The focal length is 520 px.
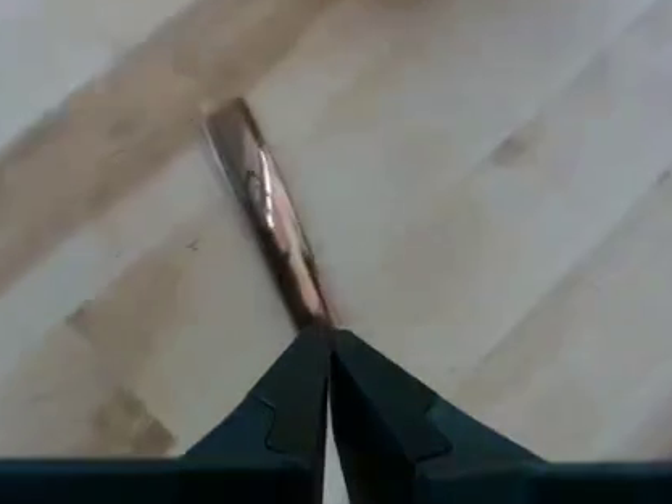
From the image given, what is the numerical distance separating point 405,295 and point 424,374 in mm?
25

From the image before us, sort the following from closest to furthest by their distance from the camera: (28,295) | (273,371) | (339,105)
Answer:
1. (273,371)
2. (28,295)
3. (339,105)

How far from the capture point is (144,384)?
5.53 inches

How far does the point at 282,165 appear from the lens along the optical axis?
0.510 feet

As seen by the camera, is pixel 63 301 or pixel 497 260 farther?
pixel 497 260

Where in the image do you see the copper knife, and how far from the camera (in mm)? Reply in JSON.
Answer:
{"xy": [274, 229], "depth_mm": 154}

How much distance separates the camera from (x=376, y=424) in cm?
7.1

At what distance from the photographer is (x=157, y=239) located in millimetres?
144

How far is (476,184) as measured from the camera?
17.3cm

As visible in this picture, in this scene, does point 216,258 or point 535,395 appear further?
point 535,395

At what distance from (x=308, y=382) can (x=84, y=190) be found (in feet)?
0.317

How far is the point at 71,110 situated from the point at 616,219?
0.177m

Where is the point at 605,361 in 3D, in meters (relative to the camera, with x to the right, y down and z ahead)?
(0.089, 0.036, 0.182)

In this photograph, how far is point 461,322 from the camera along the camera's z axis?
0.552 ft

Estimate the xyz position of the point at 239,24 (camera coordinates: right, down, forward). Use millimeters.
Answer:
(-29, -68, 154)

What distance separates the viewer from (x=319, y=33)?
0.161m

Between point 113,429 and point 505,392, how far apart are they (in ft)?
0.392

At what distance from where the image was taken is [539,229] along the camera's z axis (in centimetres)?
17.8
